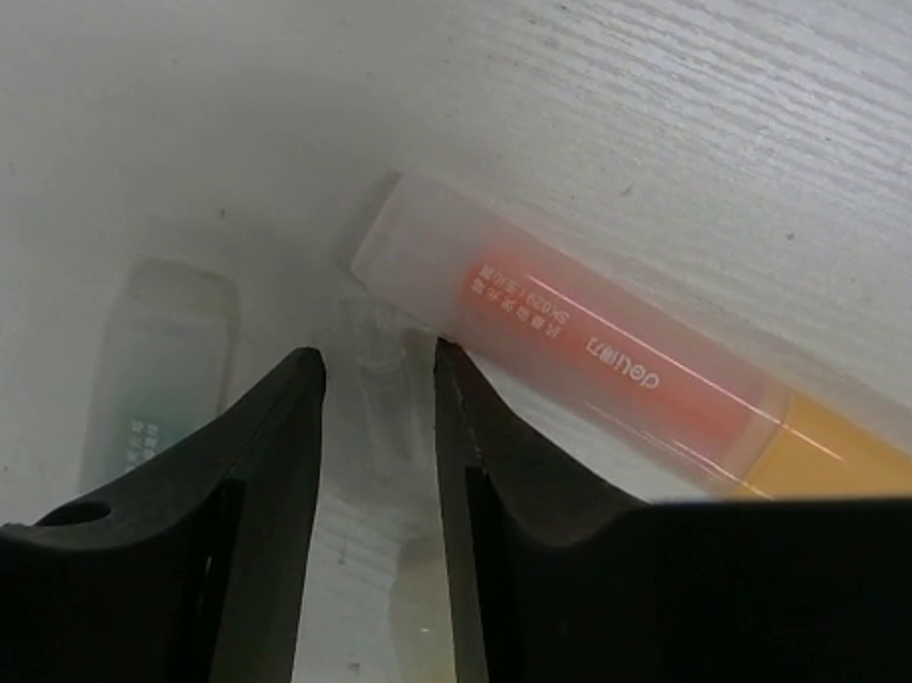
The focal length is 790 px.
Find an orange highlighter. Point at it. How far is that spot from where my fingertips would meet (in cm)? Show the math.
Where the fingertips would meet: at (377, 363), depth ≈ 14.9 cm
Orange highlighter: at (438, 257), depth ≈ 14.2 cm
Ahead = object depth - fingertip depth = 14.2 - 14.9 = -0.7 cm
Right of the fingertips ≈ 1.1 cm
Down from the fingertips ≈ -2.0 cm
Distance = √(ahead² + right² + down²) = √((-0.7)² + 1.1² + (-2.0)²) = 2.4 cm
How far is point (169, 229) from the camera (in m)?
0.15
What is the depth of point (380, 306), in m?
0.15
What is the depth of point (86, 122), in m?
0.15
